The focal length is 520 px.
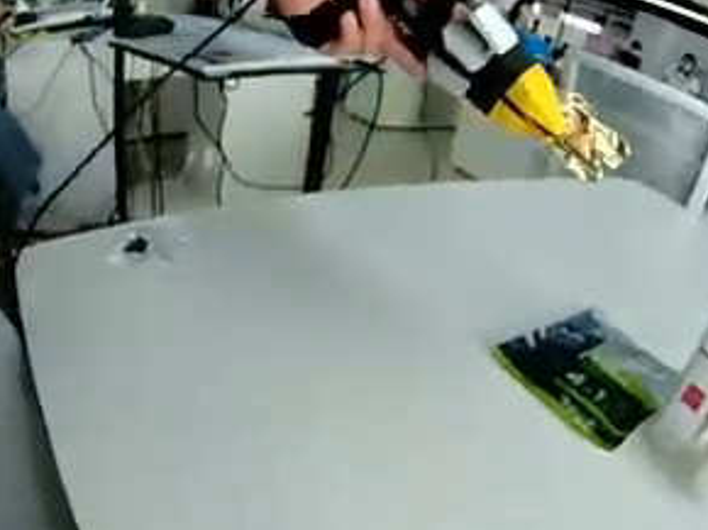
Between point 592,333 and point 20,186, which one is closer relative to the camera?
point 592,333

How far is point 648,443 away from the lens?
0.296 metres

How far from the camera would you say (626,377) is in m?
0.354

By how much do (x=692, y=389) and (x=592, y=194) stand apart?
0.608 meters

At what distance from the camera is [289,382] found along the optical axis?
0.973 ft

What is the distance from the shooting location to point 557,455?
0.278 meters

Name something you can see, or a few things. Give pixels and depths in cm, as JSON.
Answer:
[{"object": "dark green packet", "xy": [587, 374], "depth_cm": 34.7}, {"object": "counter", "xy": [335, 401], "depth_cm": 28.9}]

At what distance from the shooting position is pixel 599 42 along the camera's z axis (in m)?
5.119

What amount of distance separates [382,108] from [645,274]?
10.650ft

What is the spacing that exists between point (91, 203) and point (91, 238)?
1.364 m

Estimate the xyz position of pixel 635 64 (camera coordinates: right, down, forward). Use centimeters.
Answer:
(323.4, -246.4, 508.2)

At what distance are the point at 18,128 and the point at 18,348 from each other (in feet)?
4.337

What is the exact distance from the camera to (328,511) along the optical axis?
223mm

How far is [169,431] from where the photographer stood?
248 mm

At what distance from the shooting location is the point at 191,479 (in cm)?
22.4

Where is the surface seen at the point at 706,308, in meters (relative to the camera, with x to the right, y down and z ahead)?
(0.426, 0.035, 0.519)

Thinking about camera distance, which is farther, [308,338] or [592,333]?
[592,333]

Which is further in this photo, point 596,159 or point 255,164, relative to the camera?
point 255,164
